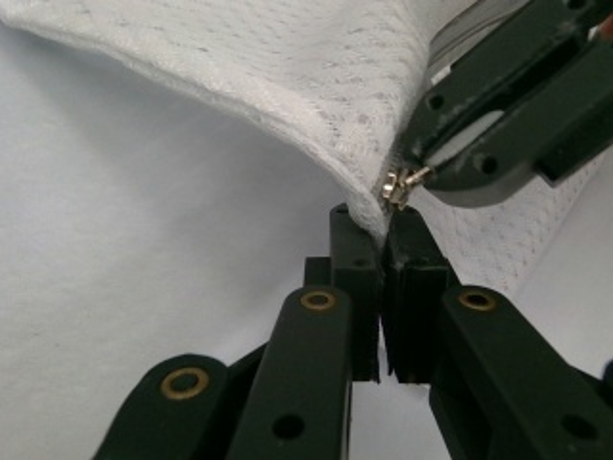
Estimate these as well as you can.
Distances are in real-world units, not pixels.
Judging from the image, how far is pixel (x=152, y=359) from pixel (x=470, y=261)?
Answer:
10.5 centimetres
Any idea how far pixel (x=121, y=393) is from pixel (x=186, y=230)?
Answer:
4.5 centimetres
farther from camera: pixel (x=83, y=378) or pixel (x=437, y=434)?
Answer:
Pixel (x=437, y=434)
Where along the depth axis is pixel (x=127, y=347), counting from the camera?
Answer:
11.0 centimetres
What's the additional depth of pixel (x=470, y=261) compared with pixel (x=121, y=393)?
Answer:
3.6 centimetres
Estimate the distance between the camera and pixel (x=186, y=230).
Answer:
12.1 centimetres
